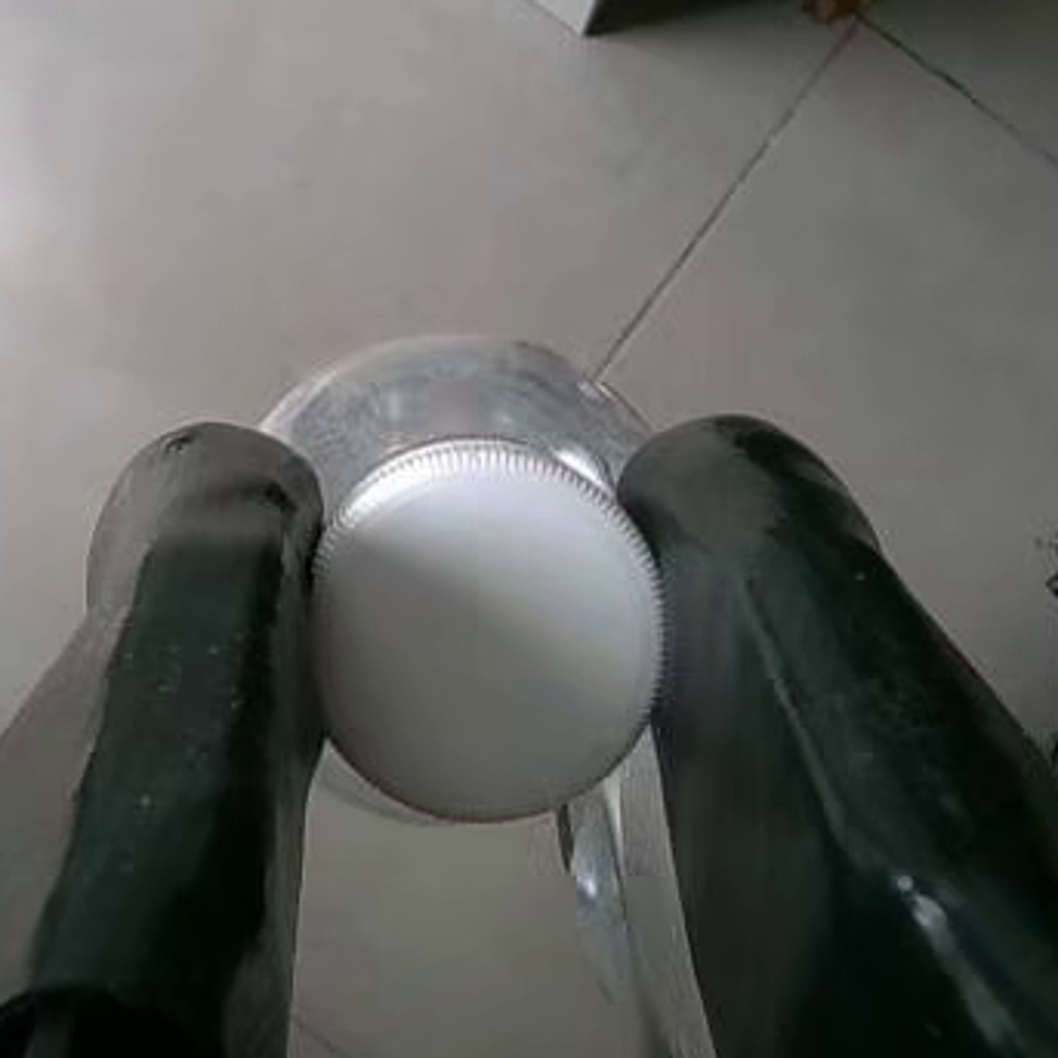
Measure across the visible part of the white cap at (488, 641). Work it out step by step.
True size ≈ 2.7 cm
Edges: (488, 442), (488, 818)
Apparent size = 818 - 442 = 376 px
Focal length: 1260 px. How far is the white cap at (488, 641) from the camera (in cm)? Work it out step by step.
Distance from the camera = focal length * true size / apparent size = 1260 * 2.7 / 376 = 9.0 cm
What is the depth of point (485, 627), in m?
0.089
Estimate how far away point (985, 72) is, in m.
0.623
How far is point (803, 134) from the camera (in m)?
0.626
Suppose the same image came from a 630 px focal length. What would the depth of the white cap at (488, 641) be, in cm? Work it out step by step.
Distance from the camera = focal length * true size / apparent size = 630 * 2.7 / 376 = 4.5 cm
